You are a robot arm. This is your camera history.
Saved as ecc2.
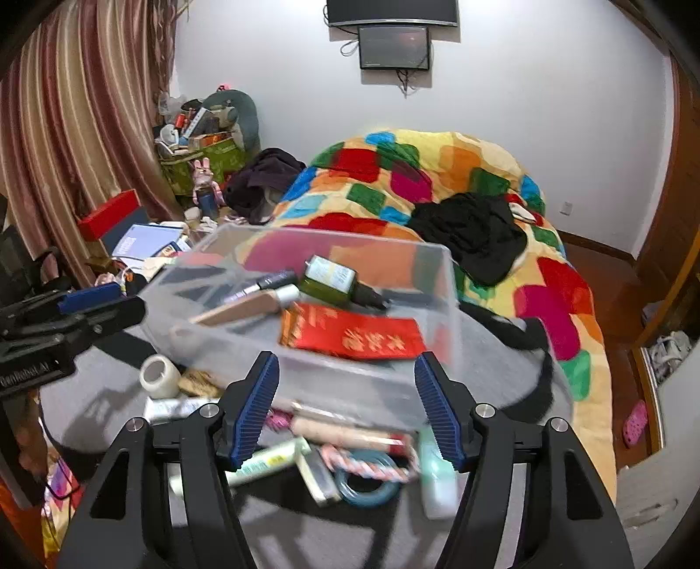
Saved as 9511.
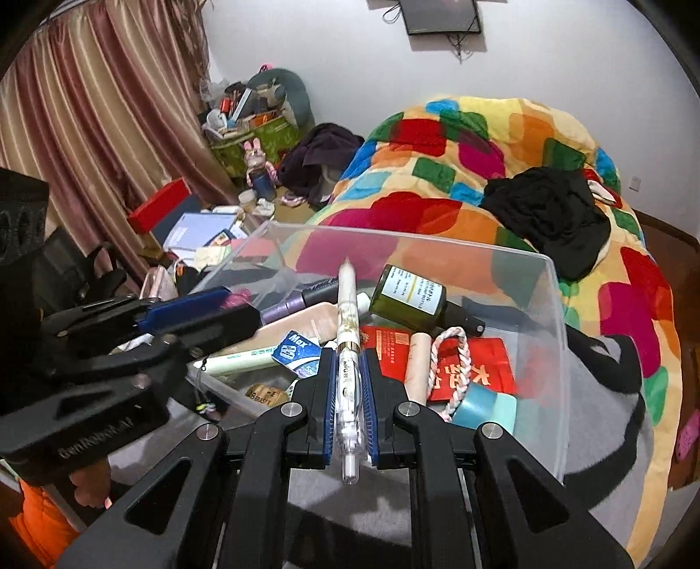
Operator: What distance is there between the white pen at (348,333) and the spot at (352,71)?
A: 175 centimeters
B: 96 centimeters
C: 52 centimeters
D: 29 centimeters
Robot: A
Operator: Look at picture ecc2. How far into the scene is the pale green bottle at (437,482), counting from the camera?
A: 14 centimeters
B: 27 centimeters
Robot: A
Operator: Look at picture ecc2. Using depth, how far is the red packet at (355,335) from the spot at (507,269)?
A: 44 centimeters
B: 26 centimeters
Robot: A
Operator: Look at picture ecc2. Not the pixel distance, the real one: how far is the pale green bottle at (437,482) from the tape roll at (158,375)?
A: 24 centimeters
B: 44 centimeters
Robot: A
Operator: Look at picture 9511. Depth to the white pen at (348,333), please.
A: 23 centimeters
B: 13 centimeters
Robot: B
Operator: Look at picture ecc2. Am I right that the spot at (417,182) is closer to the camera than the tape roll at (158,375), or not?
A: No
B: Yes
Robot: A
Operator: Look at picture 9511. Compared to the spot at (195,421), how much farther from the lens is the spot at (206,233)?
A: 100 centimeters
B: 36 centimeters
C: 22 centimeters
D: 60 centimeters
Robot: D
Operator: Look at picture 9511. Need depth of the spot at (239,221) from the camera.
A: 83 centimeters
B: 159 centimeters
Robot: A
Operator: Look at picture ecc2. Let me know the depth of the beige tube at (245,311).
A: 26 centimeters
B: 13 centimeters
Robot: A
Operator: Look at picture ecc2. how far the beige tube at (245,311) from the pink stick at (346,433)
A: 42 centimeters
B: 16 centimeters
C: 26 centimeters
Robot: B
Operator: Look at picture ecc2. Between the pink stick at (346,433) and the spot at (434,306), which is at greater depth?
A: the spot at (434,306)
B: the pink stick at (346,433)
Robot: A
